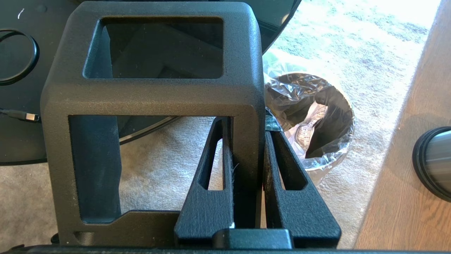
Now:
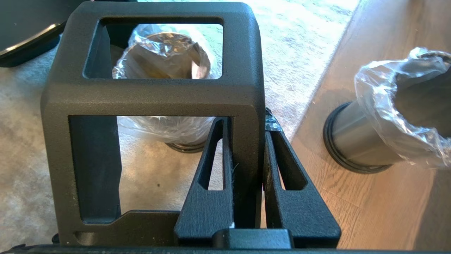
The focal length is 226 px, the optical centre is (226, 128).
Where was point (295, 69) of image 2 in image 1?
[376, 93]
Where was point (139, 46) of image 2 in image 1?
[267, 87]
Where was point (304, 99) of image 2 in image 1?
[389, 125]
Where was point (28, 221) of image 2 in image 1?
out of view
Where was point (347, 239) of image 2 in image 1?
out of view
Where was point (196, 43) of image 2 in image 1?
[330, 84]
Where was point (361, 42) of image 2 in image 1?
[441, 62]
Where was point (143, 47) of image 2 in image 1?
[272, 88]
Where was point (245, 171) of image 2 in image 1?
on the gripper
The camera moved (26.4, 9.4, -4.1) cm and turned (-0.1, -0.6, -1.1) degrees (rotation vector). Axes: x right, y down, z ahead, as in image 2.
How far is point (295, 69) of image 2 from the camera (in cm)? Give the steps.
Same point in image 1: (376, 93)
Lens distortion: small
With the camera's turn undone = (376, 93) rotated by (0.1, 0.6, 1.1) degrees = (380, 95)
Disparity in x = 380 − 295 = 85 px
Pixels from centre = 380 − 226 = 154 px
Depth = (focal length × move right − pixels from centre × move ahead) ÷ disparity = (226 × 26.4 − 154 × (-4.1)) ÷ 85 = (5966.4 − (-631.4)) ÷ 85 = 6597.8 ÷ 85 = 77.6 cm
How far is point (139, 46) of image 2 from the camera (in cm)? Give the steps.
Same point in image 1: (267, 87)
Lens distortion: small
With the camera's turn undone = (267, 87) rotated by (0.1, 0.6, 1.1) degrees = (270, 87)
Disparity in x = 270 − 139 = 131 px
Pixels from centre = 270 − 226 = 44 px
Depth = (focal length × move right − pixels from centre × move ahead) ÷ disparity = (226 × 26.4 − 44 × (-4.1)) ÷ 131 = (5966.4 − (-180.4)) ÷ 131 = 6146.8 ÷ 131 = 46.9 cm
